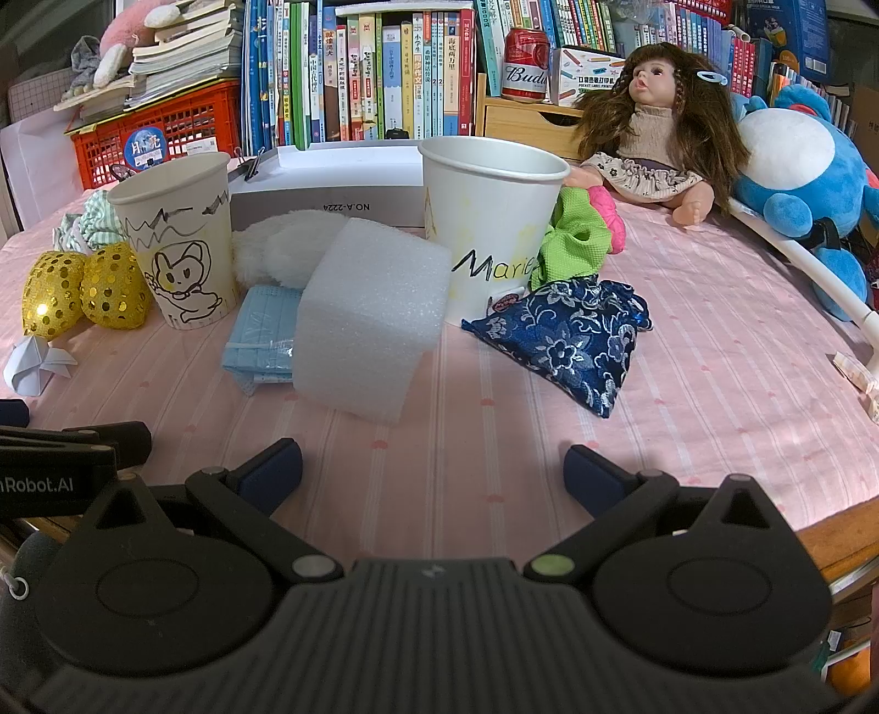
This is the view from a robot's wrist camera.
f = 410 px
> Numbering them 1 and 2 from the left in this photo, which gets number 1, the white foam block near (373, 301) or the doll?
the white foam block
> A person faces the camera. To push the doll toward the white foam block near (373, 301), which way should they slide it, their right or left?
right
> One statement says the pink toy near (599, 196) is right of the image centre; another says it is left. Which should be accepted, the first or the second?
the first
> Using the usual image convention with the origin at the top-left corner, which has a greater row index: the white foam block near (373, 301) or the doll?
the white foam block
